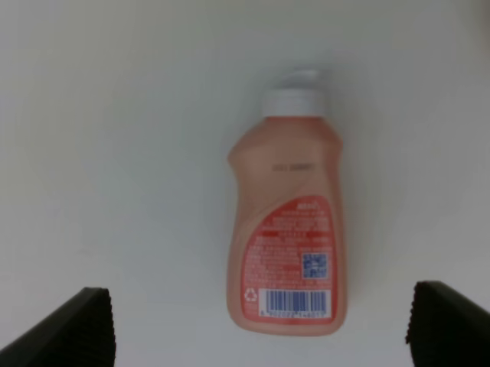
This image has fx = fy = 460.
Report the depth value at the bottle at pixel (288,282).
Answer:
20.8 cm, roughly.
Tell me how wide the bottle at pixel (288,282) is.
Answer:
About 4.8 cm, judging by the image.
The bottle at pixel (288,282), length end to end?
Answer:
I'd put the bottle at pixel (288,282) at 12.6 cm.
